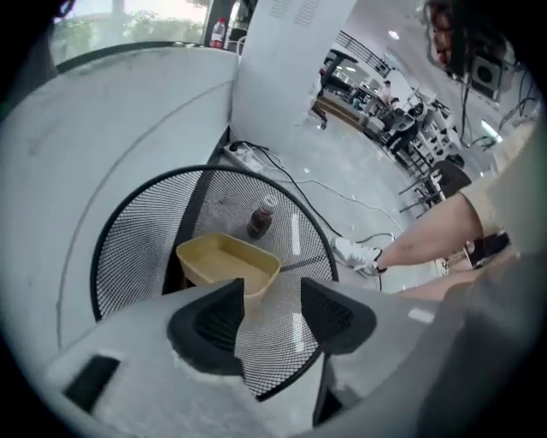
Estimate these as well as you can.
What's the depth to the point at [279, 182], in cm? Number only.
53.1

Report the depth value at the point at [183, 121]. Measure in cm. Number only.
15.8

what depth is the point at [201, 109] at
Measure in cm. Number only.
20.2

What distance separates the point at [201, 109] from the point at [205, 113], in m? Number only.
0.032

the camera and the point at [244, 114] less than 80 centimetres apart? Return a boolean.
True

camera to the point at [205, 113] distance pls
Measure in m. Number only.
0.230

